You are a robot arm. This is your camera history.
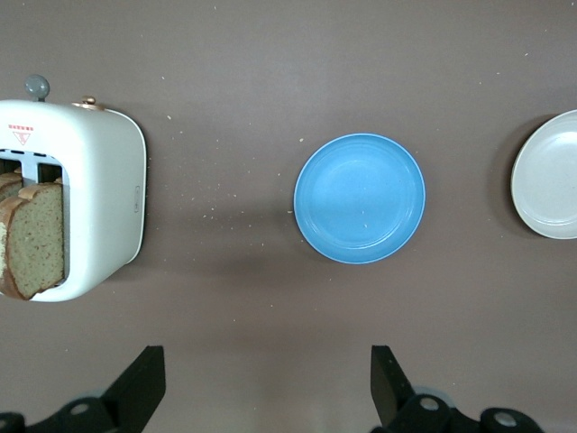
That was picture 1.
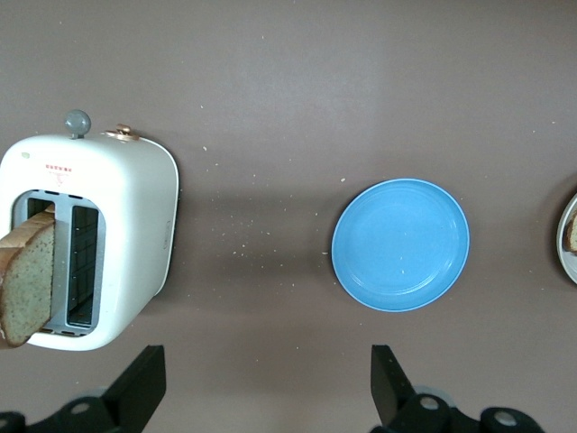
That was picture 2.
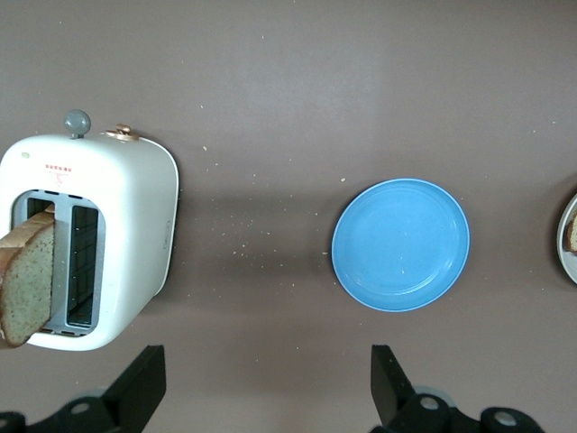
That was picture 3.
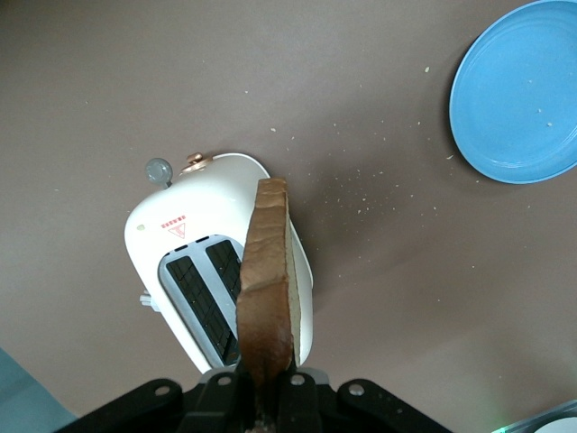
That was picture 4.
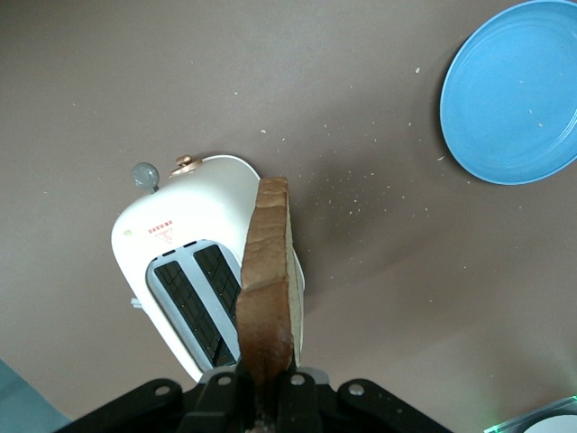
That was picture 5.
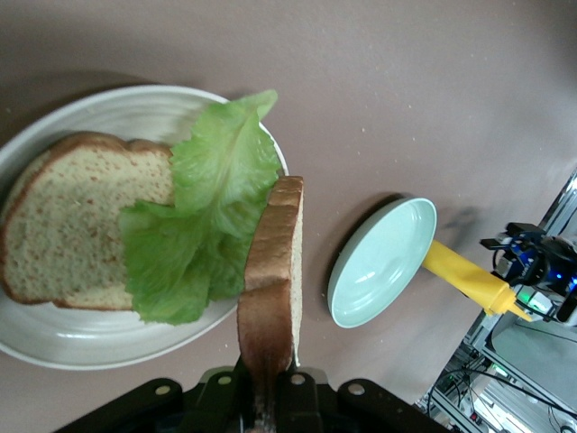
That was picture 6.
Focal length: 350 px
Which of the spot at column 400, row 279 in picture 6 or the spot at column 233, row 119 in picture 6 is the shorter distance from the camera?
the spot at column 233, row 119 in picture 6
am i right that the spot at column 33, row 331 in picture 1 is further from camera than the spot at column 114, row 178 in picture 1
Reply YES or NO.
YES
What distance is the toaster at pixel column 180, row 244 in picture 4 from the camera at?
0.312m
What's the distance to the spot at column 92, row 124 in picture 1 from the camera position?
0.388m
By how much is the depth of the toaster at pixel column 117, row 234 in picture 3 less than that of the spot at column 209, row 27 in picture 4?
0.066m
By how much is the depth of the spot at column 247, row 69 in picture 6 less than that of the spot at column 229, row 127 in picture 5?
0.201m
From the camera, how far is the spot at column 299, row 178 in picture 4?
0.457m
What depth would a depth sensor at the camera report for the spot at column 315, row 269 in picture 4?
0.497m
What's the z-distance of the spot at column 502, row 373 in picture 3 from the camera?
0.579m
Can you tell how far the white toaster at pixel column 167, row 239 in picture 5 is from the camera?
0.306m
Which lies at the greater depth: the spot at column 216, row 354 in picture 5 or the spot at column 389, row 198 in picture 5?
the spot at column 389, row 198 in picture 5
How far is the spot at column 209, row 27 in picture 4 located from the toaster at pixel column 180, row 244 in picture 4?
0.263m
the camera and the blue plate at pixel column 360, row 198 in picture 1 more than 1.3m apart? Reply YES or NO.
NO
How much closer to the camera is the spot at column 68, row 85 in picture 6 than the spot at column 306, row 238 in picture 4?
0.306m
